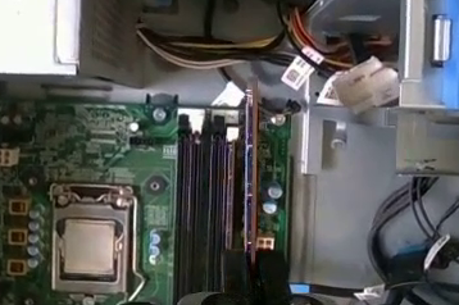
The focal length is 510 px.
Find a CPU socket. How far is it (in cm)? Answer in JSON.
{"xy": [96, 215], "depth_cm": 30.6}
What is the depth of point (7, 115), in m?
0.31
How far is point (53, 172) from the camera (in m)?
0.31
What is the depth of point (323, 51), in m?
0.28
